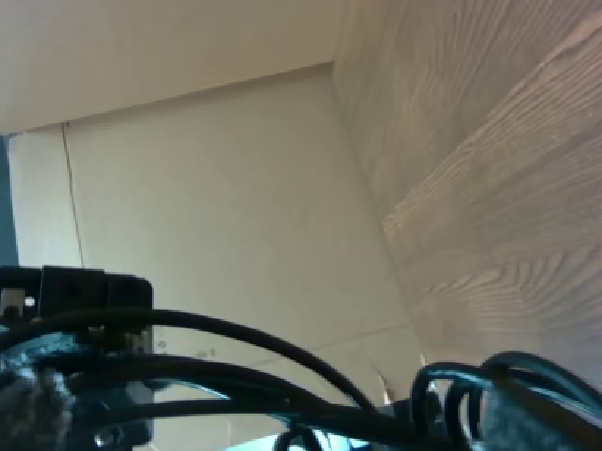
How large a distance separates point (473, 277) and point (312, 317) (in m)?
0.437

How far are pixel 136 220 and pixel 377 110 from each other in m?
0.581

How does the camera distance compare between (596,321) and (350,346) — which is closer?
(596,321)

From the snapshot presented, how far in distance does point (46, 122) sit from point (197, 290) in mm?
507

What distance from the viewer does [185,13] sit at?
81.5cm

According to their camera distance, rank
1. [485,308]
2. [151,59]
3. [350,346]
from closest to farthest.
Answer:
[485,308]
[151,59]
[350,346]

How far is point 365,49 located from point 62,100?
2.054 ft

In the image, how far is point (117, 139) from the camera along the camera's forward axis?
1107mm

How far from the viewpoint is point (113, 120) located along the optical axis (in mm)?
1116

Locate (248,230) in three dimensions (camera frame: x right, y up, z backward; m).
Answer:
(-0.119, -0.012, -1.065)

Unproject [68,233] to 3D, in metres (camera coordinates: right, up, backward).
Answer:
(-0.541, -0.019, -1.078)

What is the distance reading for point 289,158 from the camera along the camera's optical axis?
1.110 meters

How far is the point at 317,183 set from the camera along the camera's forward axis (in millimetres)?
1101

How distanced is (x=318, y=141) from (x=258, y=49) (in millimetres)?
259

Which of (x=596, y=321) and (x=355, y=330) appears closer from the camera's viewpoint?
(x=596, y=321)

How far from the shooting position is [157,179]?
1087 millimetres

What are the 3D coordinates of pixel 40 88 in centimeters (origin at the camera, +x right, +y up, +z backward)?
(-51.5, 27.1, -91.3)

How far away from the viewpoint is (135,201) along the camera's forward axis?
1077mm

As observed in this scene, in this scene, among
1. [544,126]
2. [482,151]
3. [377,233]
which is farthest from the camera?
[377,233]

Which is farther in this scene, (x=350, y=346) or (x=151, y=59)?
(x=350, y=346)

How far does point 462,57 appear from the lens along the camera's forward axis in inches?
21.54

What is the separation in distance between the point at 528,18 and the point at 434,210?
356mm

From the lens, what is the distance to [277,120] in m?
1.128
